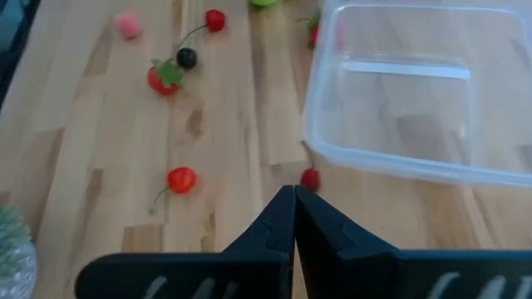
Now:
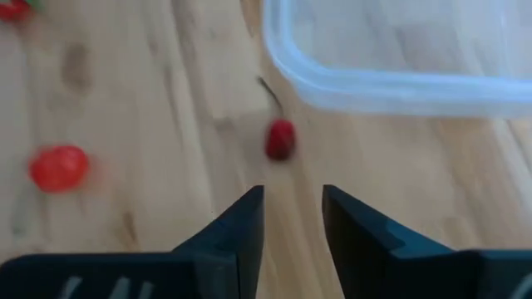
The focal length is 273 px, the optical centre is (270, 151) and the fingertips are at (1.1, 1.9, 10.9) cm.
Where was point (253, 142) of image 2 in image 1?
[292, 181]
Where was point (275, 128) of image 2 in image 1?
[308, 174]
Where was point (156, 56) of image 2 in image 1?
[241, 121]
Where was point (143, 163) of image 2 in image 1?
[225, 184]
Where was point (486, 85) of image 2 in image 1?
[451, 167]
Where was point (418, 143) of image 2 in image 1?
[403, 194]
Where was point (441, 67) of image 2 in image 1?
[426, 150]
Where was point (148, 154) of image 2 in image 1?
[229, 179]
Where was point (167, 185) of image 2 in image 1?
[237, 201]
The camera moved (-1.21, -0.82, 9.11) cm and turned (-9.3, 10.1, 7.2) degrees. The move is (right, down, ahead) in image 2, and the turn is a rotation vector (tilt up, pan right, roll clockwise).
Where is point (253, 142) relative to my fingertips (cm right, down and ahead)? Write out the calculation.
In image 1: (292, 181)
Lens distortion: small
With the camera's turn undone = (292, 181) rotated by (9.3, -10.1, -7.2) degrees = (245, 137)
Parallax in x = 245 − 253 = -8 px, too small to triangulate
Depth by eye ≈ 15.1 cm
Right of the camera = (x − centre x) × depth / focal length = (253 − 270) × 15.1 / 273 = -0.9 cm
Down from the camera = (y − centre y) × depth / focal length = (142 − 151) × 15.1 / 273 = -0.5 cm
From the fingertips = (right, down, depth) − fingertips = (-0.9, -0.5, 15.1) − (1.1, 1.9, 10.9) = (-2.0, -2.4, 4.2) cm
Would closing now pinch that exact spot? no
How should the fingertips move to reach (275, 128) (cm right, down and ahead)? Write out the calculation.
In image 1: (308, 174)
Lens distortion: small
With the camera's turn undone = (308, 174) rotated by (9.3, -10.1, -7.2) degrees = (259, 128)
Parallax in x = 259 − 275 = -16 px
Pixels from centre = 259 − 270 = -11 px
Depth = (focal length × move right − pixels from centre × move ahead) / parallax = (273 × (-1.21) − (-11) × 9.11) / (-16) = (-330.33 − (-100.21)) / (-16) = -230.12 / (-16) = 14.4 cm
Right of the camera = (x − centre x) × depth / focal length = (275 − 270) × 14.4 / 273 = 0.3 cm
Down from the camera = (y − centre y) × depth / focal length = (128 − 151) × 14.4 / 273 = -1.2 cm
From the fingertips = (right, down, depth) − fingertips = (0.3, -1.2, 14.4) − (1.1, 1.9, 10.9) = (-0.8, -3.1, 3.5) cm
Would closing now pinch that exact spot? no
